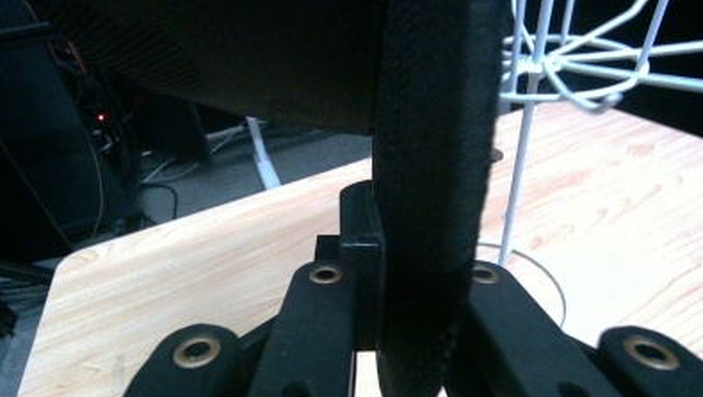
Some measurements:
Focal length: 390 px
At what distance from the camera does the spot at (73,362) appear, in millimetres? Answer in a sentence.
The camera is separated from the spot at (73,362) by 330 millimetres.
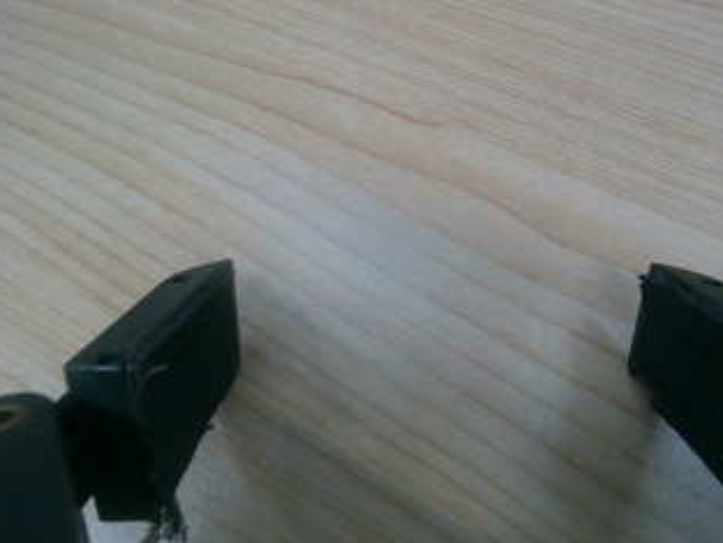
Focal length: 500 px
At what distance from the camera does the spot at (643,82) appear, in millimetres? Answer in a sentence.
The camera is separated from the spot at (643,82) by 137 millimetres.
